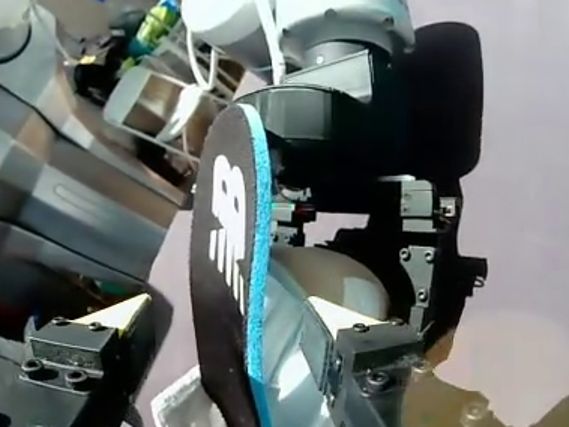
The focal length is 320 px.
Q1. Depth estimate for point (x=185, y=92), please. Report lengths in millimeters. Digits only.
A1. 1766

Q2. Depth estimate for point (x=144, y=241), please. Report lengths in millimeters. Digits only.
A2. 696

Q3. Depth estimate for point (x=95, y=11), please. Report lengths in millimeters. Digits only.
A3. 1811

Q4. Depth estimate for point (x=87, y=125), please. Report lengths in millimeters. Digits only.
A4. 628

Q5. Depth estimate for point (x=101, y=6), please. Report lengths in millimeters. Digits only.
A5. 1802

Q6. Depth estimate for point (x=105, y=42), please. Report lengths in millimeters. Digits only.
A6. 1742

